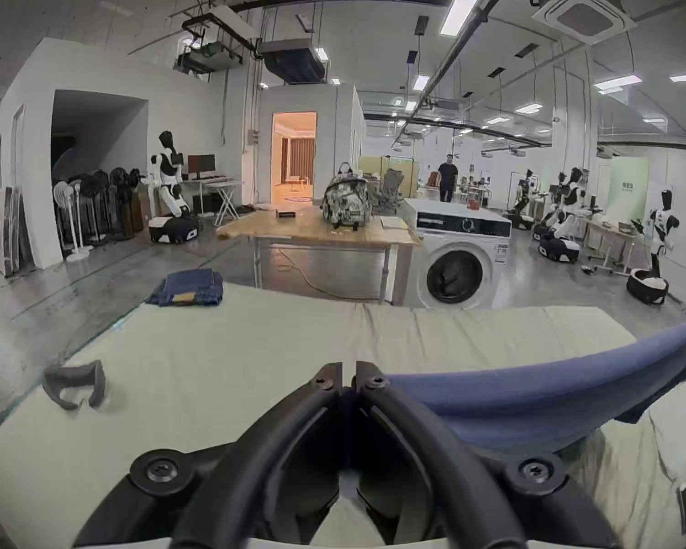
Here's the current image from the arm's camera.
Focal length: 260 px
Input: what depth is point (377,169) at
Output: About 23.1ft
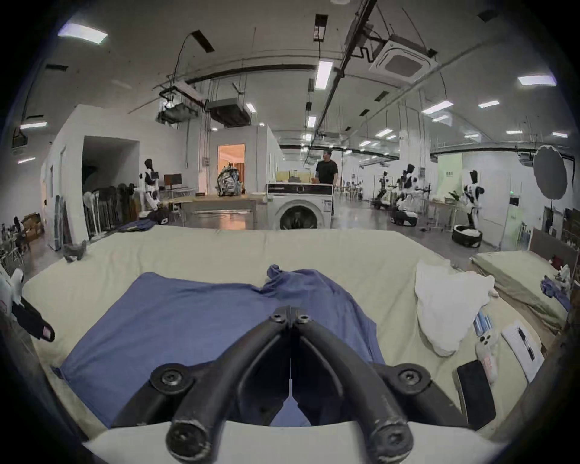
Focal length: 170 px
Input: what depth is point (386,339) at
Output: About 0.9ft
